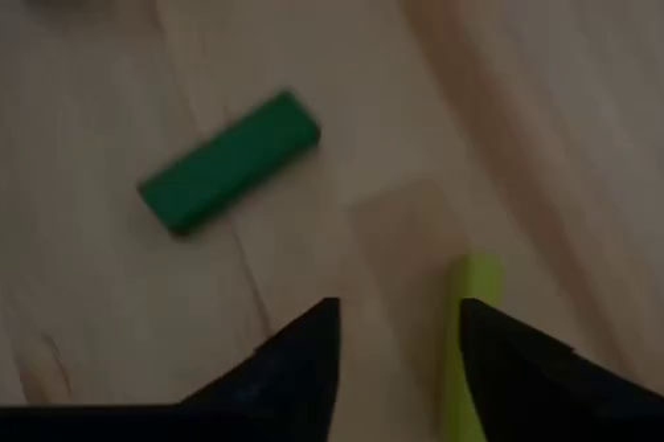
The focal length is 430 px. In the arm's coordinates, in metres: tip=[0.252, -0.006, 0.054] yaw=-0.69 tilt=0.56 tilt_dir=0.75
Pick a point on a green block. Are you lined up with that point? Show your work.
Green block: at (207, 179)
Going straight down, the gripper lands at: (373, 317)
Error right in the picture ≈ -0.067 m
Error up in the picture ≈ 0.053 m
Picture right, in the arm's axes = (cos(yaw), sin(yaw)) = (cos(-0.69), sin(-0.69)) = (0.771, -0.637)
Picture up, in the arm's axes = (-sin(yaw), cos(yaw)) = (0.637, 0.771)
Move = error right × picture right + error up × picture up = -0.067 × (0.771, -0.637) + 0.053 × (0.637, 0.771) = (-0.018, 0.084) m
Goal = tip + move = (0.252, -0.006) + (-0.018, 0.084) = (0.234, 0.078) m
Distance to move = √((-0.018)² + 0.084²) = 0.086 m
Lined up (within 0.02 m)? 0.086 ≥ 0.02, so no
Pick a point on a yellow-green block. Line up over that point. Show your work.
Yellow-green block: at (478, 270)
Going straight down, the gripper lands at: (373, 317)
Error right in the picture ≈ 0.040 m
Error up in the picture ≈ 0.019 m
Picture right, in the arm's axes = (cos(yaw), sin(yaw)) = (cos(-0.69), sin(-0.69)) = (0.771, -0.637)
Picture up, in the arm's axes = (-sin(yaw), cos(yaw)) = (0.637, 0.771)
Move = error right × picture right + error up × picture up = 0.040 × (0.771, -0.637) + 0.019 × (0.637, 0.771) = (0.043, -0.011) m
Goal = tip + move = (0.252, -0.006) + (0.043, -0.011) = (0.295, -0.017) m
Distance to move = √(0.043² + (-0.011)²) = 0.044 m
Already lined up (within 0.02 m)? 0.044 ≥ 0.02, so no
